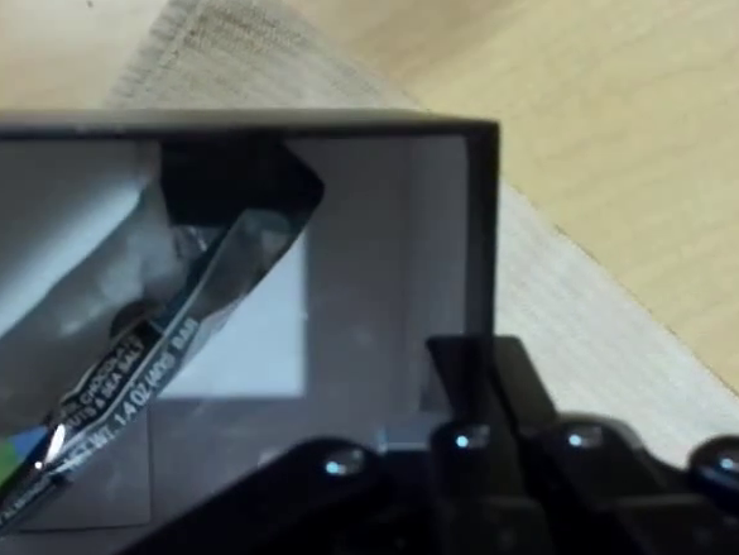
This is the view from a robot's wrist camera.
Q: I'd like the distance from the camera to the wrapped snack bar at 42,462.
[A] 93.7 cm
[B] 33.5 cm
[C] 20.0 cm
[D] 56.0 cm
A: [C] 20.0 cm
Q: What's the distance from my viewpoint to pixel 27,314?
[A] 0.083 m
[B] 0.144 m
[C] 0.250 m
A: [C] 0.250 m
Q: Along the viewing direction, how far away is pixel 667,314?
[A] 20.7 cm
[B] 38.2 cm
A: [B] 38.2 cm
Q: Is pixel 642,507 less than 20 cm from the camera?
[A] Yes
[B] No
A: [A] Yes
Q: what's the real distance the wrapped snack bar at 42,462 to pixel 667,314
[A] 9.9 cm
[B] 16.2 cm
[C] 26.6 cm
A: [C] 26.6 cm
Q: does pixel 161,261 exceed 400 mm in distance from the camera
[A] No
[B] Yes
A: [A] No
